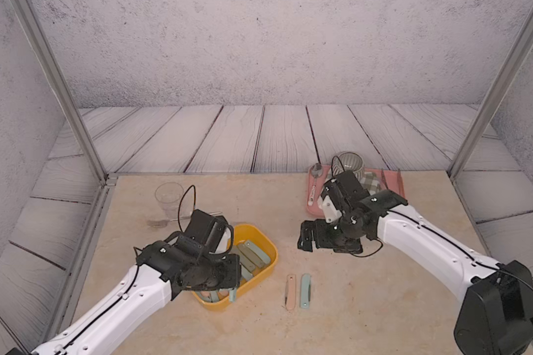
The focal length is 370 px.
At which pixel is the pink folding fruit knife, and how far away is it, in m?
(290, 295), 0.951 m
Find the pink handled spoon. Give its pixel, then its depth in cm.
(316, 169), 123.1 cm
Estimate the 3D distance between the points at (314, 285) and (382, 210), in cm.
41.1
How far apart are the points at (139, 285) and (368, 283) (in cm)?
65.4
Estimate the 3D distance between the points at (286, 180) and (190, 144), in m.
0.330
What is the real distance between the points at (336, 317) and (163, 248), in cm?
53.0
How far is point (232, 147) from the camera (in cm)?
119.2
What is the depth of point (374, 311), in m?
0.925
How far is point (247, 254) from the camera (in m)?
1.030
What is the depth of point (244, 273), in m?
0.986
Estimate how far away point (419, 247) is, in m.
0.558
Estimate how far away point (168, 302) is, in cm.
55.0
